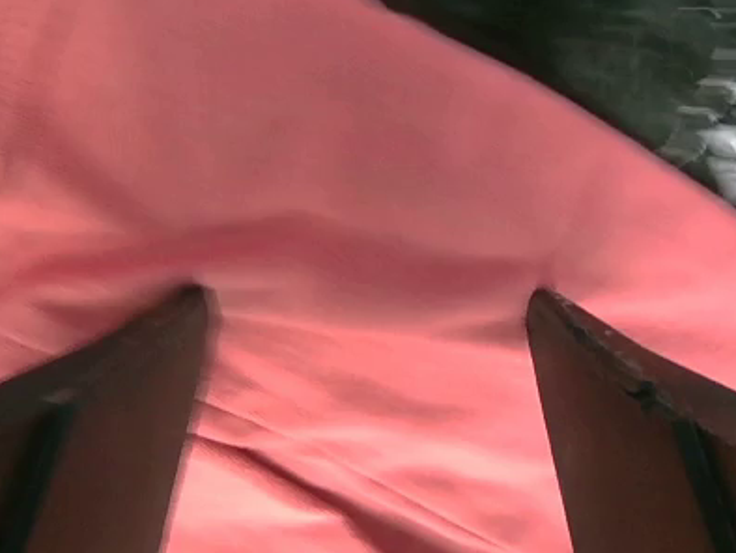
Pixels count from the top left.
the spot at pixel (581, 133) vs the spot at pixel (27, 400) nearer camera	The spot at pixel (27, 400).
the spot at pixel (184, 548) vs the spot at pixel (303, 174) nearer camera	The spot at pixel (303, 174).
the spot at pixel (148, 501) vs the spot at pixel (286, 473) nearer camera	The spot at pixel (148, 501).
the spot at pixel (172, 212) distance from lens	5.3 inches.
Euclidean the spot at pixel (581, 133)–the spot at pixel (286, 473)	4.0 inches.
